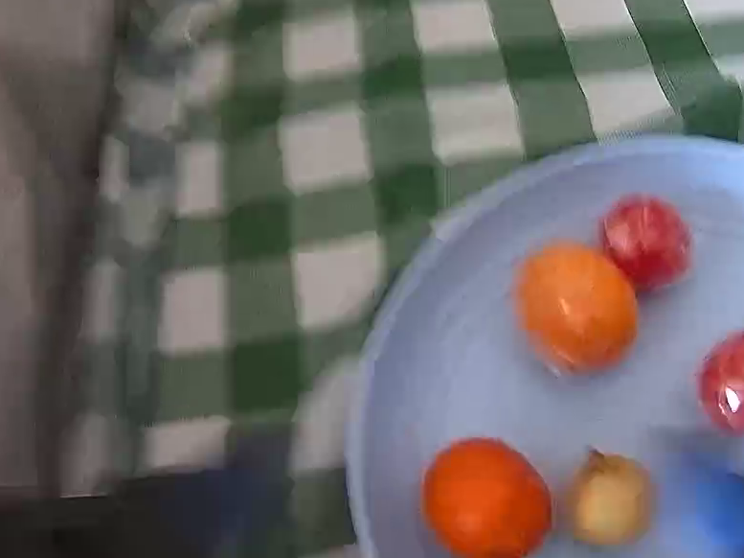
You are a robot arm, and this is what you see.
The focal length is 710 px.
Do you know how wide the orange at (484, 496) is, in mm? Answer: Approx. 37 mm
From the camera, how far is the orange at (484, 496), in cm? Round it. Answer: Approx. 18 cm
